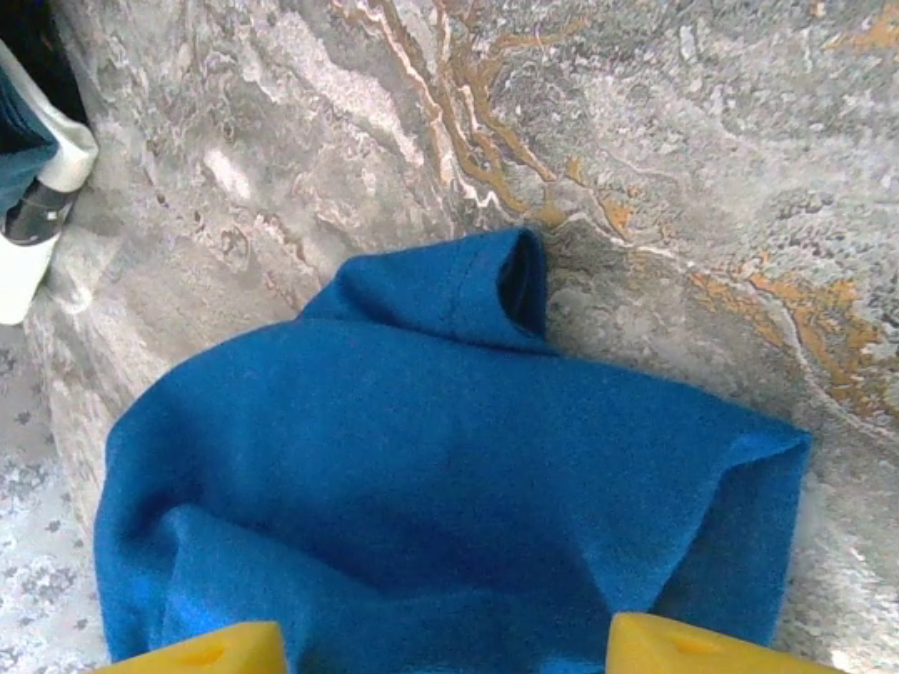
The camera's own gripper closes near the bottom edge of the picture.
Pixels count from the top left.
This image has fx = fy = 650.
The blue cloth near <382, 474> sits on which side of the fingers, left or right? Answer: Left.
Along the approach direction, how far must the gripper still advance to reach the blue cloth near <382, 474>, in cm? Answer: 5 cm.
